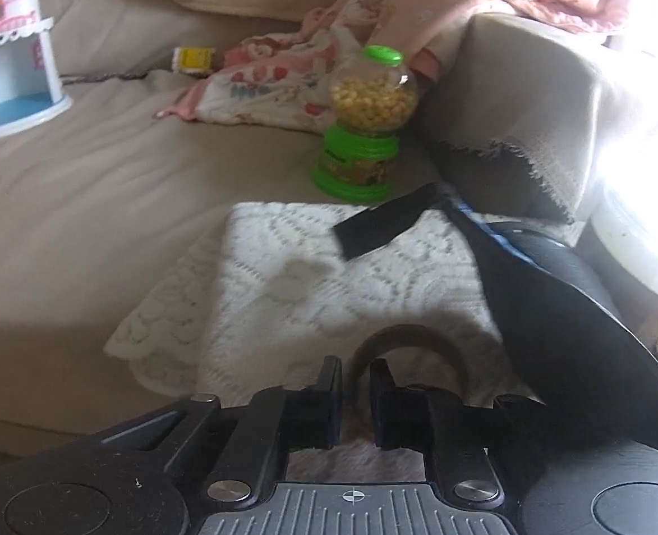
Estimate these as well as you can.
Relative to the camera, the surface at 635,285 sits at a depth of 12.4 cm.
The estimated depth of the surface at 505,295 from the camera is 10.0 cm.
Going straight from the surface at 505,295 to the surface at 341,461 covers 8.5 cm.
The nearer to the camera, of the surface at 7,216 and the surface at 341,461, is the surface at 341,461.
